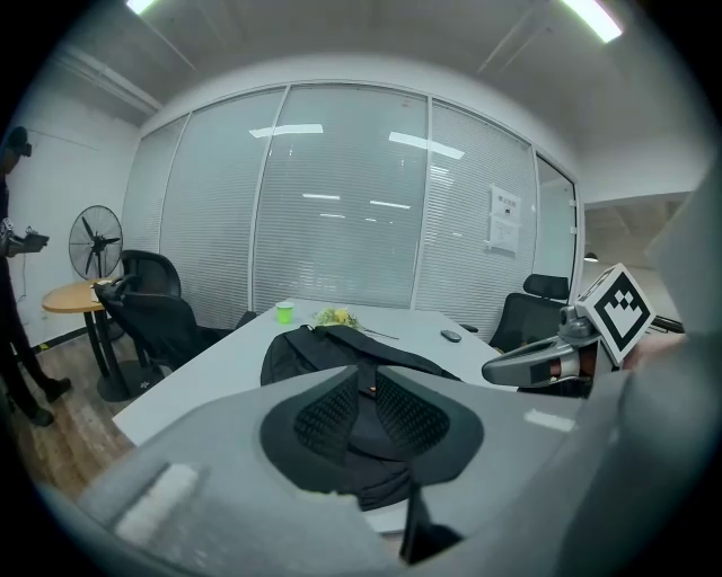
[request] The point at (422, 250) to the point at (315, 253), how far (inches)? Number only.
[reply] 26.4
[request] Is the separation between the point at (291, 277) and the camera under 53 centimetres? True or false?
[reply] false
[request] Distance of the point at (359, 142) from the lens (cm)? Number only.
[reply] 91.7
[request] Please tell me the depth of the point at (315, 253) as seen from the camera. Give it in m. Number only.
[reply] 1.018
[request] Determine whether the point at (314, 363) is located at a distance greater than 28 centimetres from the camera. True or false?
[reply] true
